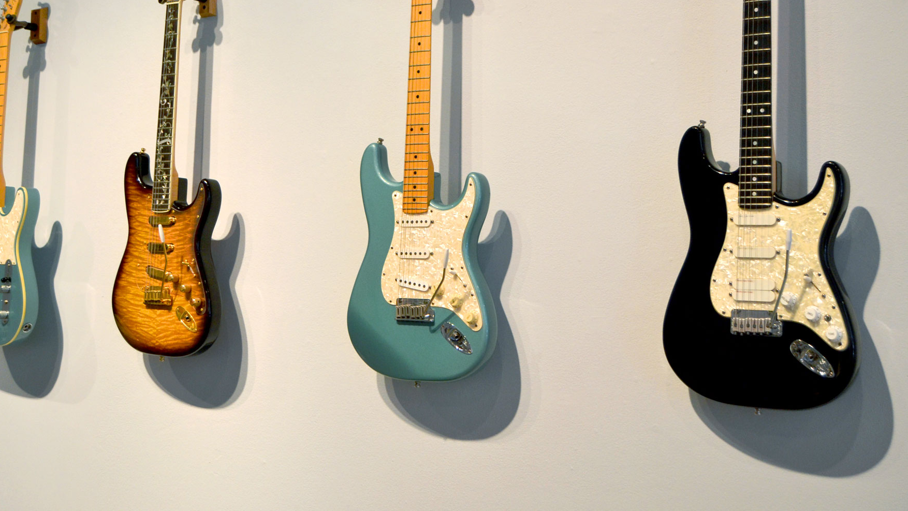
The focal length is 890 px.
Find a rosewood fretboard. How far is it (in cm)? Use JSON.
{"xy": [756, 72], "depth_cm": 145.3}
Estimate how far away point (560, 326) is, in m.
1.643
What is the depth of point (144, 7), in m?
2.181
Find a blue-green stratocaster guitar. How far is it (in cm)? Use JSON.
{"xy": [416, 230], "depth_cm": 164.7}
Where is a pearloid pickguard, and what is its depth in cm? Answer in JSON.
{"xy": [776, 265], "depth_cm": 140.9}
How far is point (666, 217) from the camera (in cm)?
158.5
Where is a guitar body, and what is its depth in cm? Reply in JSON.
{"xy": [719, 290], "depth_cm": 144.6}
